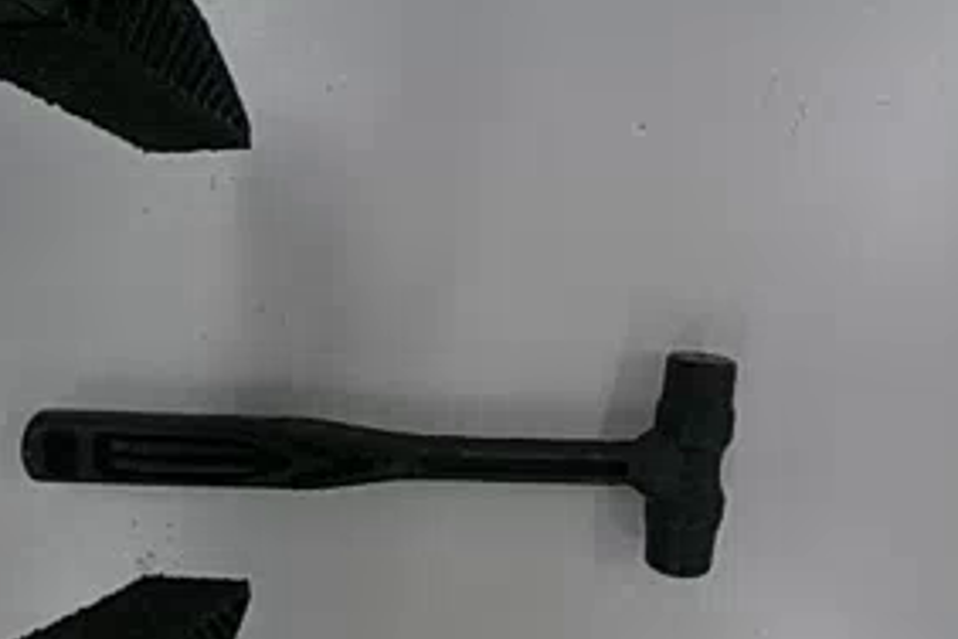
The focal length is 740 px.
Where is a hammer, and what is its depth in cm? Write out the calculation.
Location: (86, 446)
Edges: (25, 465), (718, 465)
Apparent size = 718 - 25 = 693 px
Real size ≈ 20.0 cm
Depth = focal length × real size / apparent size = 740 × 20.0 / 693 = 21.4 cm
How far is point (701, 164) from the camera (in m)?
0.228
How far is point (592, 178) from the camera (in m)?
0.224
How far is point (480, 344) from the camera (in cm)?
22.9
